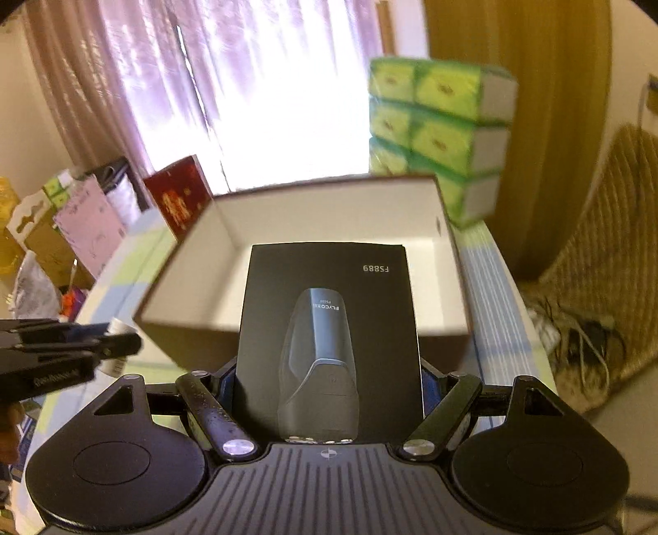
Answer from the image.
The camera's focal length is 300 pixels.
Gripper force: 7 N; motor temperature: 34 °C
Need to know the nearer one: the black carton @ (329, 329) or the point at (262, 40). the black carton @ (329, 329)
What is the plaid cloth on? Table
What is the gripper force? 7 N
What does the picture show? A gripper holds a black product box in front of an open white-lined box on a cloth-covered table, with green packs and bright curtains behind.
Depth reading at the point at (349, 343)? 0.112 meters
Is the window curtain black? No, the window curtain is a pale pinkish colour.
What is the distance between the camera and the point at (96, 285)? 0.549 meters
